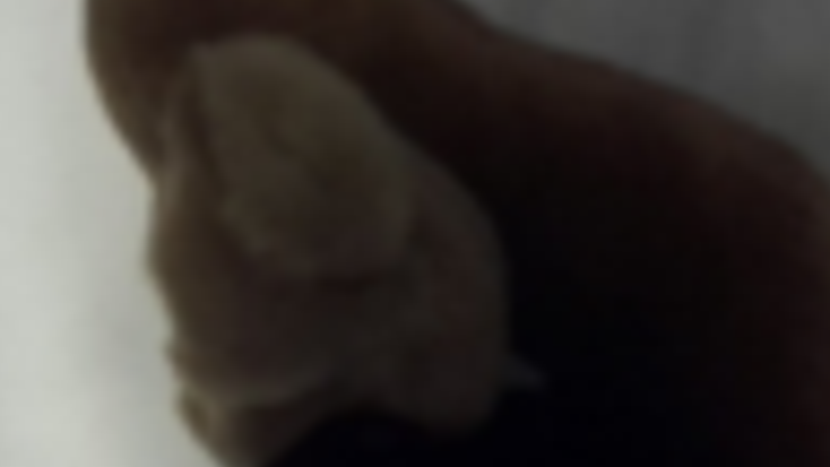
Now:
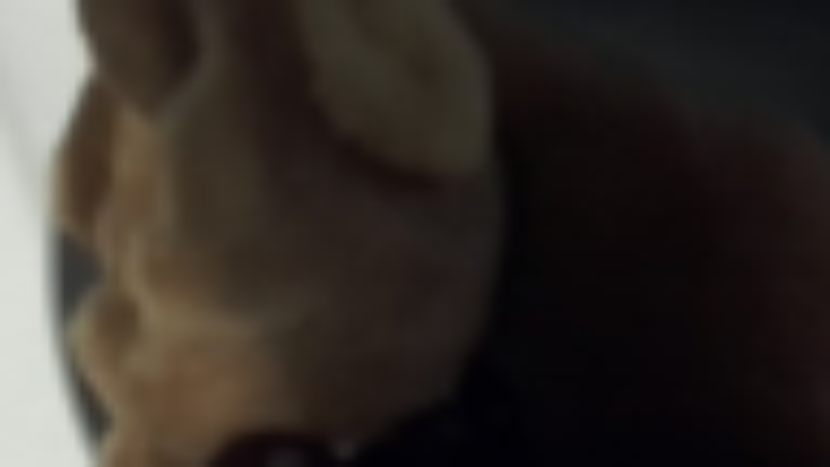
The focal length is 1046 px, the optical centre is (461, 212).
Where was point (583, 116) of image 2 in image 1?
moved
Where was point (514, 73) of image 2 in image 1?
moved
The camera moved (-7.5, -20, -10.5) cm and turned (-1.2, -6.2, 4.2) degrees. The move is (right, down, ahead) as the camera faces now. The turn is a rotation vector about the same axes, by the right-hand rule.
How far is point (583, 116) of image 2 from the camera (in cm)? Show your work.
Same point in image 1: it moved, so can't triangulate
Depth by eye ~ 11.7 cm
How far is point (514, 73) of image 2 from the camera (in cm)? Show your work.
Same point in image 1: it moved, so can't triangulate
Depth by eye ~ 11.9 cm
